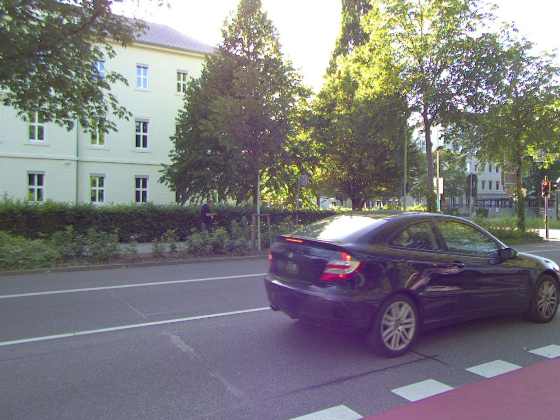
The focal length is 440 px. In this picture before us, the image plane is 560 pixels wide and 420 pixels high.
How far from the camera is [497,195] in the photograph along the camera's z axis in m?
72.5

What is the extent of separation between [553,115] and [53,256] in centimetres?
2061

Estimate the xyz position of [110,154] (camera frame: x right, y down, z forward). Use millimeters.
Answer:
(-12240, -3851, 31580)

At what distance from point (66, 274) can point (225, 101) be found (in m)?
6.84

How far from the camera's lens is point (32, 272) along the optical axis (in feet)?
33.7

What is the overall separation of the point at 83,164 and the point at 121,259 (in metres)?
21.6

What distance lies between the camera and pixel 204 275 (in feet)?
31.1

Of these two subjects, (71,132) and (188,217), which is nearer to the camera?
(188,217)

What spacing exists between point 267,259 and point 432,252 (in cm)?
184

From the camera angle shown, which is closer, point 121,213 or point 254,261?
point 254,261

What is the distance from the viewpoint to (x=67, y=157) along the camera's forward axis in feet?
98.0

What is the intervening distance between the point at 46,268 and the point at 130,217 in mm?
7221

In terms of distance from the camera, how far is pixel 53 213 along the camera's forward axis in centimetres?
1639

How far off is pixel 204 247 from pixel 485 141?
14.6 m

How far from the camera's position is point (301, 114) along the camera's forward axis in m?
23.4

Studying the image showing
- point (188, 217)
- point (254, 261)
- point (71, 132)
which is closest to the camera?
point (254, 261)

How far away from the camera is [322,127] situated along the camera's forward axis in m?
25.3

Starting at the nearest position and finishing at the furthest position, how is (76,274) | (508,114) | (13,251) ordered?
(76,274) → (13,251) → (508,114)

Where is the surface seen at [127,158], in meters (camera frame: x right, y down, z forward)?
(-11.13, -3.63, 32.12)

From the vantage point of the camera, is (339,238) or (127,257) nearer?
(339,238)

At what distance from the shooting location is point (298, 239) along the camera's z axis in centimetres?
423

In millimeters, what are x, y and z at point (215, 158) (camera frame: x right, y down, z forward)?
(-3257, -2465, 21862)

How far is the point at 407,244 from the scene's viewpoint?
4.76 metres
